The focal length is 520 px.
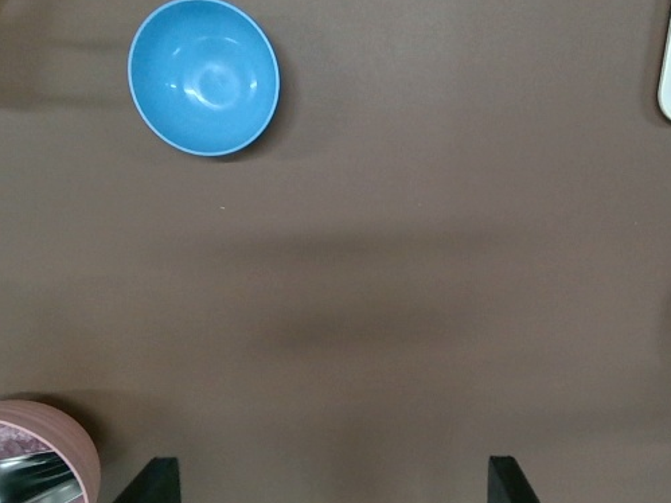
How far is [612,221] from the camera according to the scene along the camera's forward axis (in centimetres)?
54.2

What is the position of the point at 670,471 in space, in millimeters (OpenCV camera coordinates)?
(421, 276, 614)

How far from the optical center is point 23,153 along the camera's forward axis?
21.83 inches

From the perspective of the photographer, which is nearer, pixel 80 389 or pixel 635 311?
pixel 635 311

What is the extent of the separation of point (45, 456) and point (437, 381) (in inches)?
18.12

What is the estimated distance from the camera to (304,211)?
21.87 inches

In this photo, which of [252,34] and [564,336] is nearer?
[252,34]

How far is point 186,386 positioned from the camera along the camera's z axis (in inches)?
24.14

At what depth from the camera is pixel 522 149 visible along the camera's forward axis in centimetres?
52.8

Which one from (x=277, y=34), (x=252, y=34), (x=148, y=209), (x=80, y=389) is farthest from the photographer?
(x=80, y=389)

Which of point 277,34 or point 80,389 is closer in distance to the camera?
point 277,34

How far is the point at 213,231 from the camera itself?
1.856ft

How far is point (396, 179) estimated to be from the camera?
1.779 ft

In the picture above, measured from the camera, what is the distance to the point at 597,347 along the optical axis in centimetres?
57.8

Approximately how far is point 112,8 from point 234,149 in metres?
0.183

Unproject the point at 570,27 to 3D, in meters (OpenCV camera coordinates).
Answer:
(0.229, -0.218, 0.498)

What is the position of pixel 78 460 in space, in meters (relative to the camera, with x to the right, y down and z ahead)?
(-0.271, 0.222, 0.558)

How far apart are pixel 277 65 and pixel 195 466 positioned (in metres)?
0.476

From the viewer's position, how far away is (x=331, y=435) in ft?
2.037

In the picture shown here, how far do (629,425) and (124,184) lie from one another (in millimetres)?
642

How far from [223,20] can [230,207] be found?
179 millimetres

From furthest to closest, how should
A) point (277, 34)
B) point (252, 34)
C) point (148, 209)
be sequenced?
point (148, 209) > point (277, 34) > point (252, 34)

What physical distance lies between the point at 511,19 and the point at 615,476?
1.809 feet
